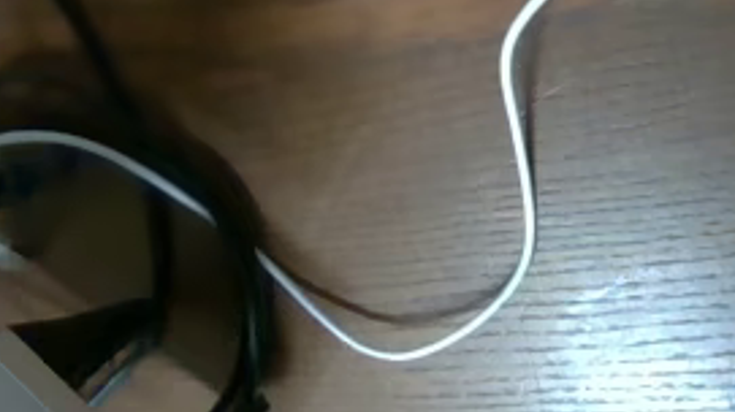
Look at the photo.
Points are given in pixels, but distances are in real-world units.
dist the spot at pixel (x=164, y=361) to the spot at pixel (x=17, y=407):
13 centimetres
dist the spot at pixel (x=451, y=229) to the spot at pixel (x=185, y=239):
11 centimetres
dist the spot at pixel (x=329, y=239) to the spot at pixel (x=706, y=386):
14 centimetres
